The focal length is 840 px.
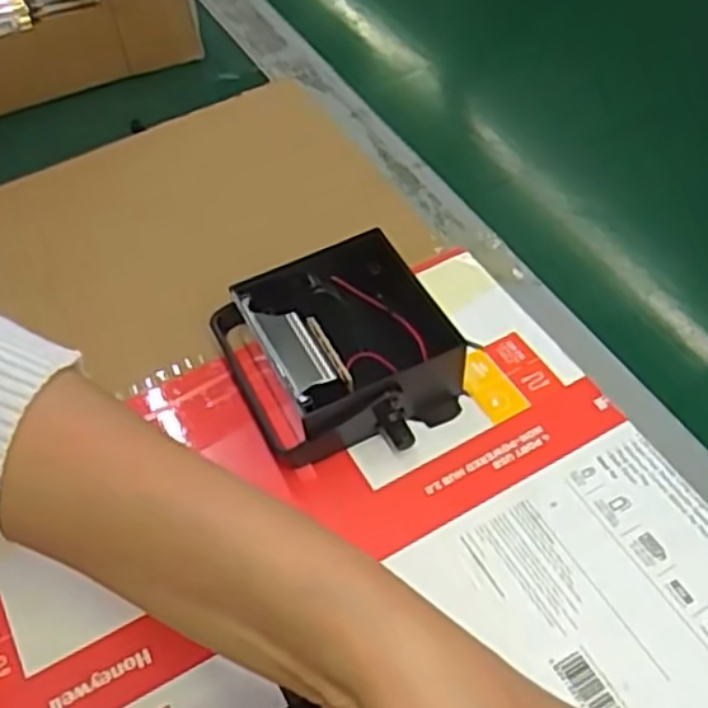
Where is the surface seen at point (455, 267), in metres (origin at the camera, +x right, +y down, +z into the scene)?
(0.055, -0.047, 0.455)

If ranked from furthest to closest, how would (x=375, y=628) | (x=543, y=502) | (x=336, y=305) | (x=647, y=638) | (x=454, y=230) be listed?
(x=454, y=230) → (x=336, y=305) → (x=543, y=502) → (x=647, y=638) → (x=375, y=628)

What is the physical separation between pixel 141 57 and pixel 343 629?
462 millimetres

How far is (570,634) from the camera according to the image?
1.071 feet

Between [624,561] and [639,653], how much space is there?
3.8 cm

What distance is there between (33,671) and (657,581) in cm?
25.1

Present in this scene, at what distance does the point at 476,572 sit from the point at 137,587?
0.14 m

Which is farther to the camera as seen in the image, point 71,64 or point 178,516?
point 71,64

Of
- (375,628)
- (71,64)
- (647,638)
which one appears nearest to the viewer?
(375,628)

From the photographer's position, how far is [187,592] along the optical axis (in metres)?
0.25

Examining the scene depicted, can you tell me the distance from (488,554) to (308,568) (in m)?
0.14

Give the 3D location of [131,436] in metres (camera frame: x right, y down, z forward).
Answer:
(-0.070, 0.026, 0.262)

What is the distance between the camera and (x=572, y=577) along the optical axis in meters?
0.34

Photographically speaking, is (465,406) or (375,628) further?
(465,406)

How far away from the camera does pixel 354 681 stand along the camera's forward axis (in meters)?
0.23

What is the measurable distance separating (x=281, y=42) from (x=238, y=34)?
0.107 ft

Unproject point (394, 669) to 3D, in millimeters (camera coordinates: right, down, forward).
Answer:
(11, 85, 225)

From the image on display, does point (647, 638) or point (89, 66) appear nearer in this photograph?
point (647, 638)

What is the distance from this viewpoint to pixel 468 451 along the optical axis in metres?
0.38

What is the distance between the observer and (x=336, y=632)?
0.23m

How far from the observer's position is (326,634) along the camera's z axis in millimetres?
230

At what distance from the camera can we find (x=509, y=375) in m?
0.41

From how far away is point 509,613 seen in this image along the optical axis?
0.33 meters
